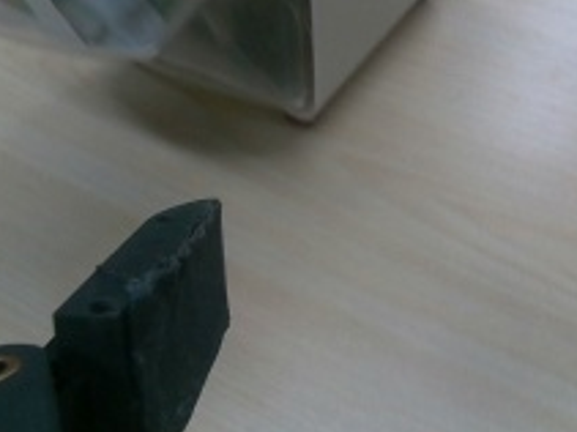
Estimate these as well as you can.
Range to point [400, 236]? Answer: 22.0cm
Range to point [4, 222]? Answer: 23.8cm
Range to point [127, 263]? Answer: 8.1cm
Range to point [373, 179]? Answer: 23.9cm
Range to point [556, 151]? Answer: 24.2cm
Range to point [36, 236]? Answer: 23.3cm
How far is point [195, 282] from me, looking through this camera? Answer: 8.9cm
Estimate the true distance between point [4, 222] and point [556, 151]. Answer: 22.2cm
